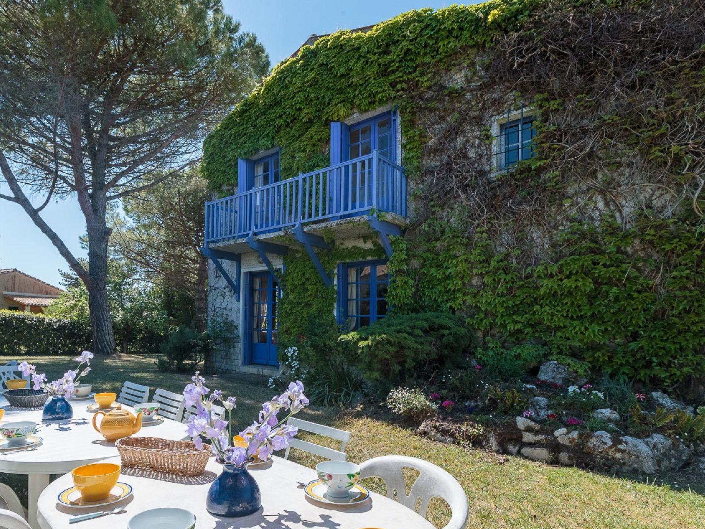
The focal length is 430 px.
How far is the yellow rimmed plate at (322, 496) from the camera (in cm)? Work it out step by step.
Endpoints: (303, 489), (369, 497)
Actual size: about 24.0 cm
Apparent size = sqrt((369 - 303)^2 + (497 - 489)^2) = 66 px
Distance from the camera = focal length * actual size / apparent size = 430 * 24.0 / 66 = 156.4 cm
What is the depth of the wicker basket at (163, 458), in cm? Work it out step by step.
Endpoints: (115, 445), (209, 457)
Actual size: about 39.0 cm
Apparent size = sqrt((209 - 115)^2 + (457 - 445)^2) = 95 px
Distance from the camera = focal length * actual size / apparent size = 430 * 39.0 / 95 = 176.5 cm
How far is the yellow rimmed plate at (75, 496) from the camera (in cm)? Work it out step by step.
Endpoints: (57, 499), (132, 492)
Actual size: about 26.6 cm
Apparent size = sqrt((132 - 57)^2 + (499 - 492)^2) = 75 px
Distance from the camera = focal length * actual size / apparent size = 430 * 26.6 / 75 = 152.5 cm
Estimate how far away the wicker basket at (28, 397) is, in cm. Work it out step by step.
Endpoints: (3, 397), (49, 397)
Actual size: about 31.8 cm
Apparent size = 49 - 3 = 46 px
Distance from the camera = focal length * actual size / apparent size = 430 * 31.8 / 46 = 297.3 cm
